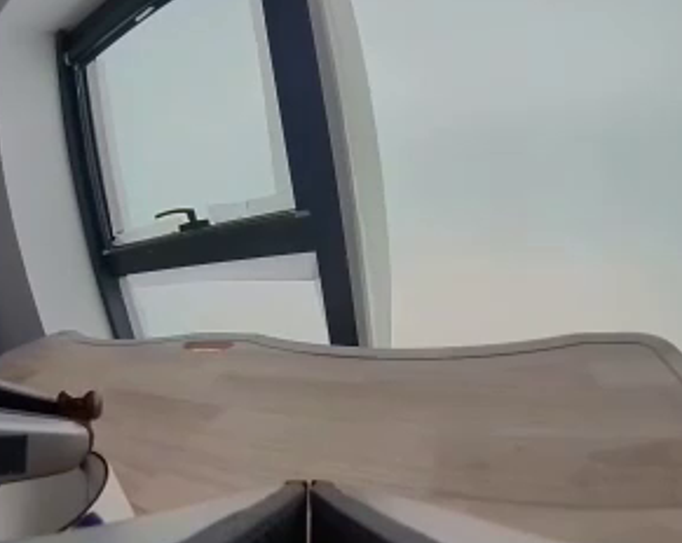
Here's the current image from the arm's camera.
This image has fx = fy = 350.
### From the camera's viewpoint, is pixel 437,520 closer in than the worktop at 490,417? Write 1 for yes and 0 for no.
1

